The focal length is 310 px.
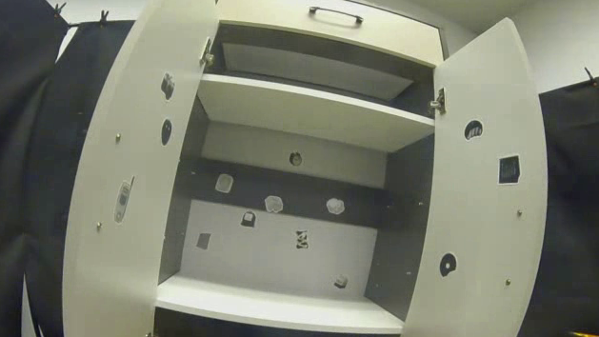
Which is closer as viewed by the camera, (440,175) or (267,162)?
(440,175)

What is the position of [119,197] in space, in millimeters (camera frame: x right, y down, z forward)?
(-186, 30, 276)

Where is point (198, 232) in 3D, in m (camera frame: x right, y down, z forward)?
(-0.252, 0.180, 0.716)

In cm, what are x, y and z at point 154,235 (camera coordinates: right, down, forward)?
(-21.0, 10.7, 39.6)

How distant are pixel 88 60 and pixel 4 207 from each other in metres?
0.701

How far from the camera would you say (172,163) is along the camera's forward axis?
441mm

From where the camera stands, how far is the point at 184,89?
43.9 cm

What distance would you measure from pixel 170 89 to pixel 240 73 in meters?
0.457

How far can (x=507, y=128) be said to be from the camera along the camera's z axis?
14.16 inches

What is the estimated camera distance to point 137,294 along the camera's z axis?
33.3cm

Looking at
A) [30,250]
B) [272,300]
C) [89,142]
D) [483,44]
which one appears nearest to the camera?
[89,142]

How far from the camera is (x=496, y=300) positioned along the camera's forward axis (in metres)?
0.289

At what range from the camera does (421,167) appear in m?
0.624

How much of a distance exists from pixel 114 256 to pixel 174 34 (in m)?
0.323

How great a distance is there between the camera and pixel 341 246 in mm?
764

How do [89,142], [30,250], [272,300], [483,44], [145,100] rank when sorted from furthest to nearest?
[30,250], [272,300], [483,44], [145,100], [89,142]

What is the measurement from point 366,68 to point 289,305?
2.065 ft

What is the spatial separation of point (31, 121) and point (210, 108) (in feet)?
2.318

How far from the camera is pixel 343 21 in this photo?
57.5 centimetres

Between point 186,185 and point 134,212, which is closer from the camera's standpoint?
point 134,212

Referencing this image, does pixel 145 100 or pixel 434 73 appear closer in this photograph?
pixel 145 100

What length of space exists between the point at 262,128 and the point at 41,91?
2.801 feet

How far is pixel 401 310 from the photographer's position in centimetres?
52.8
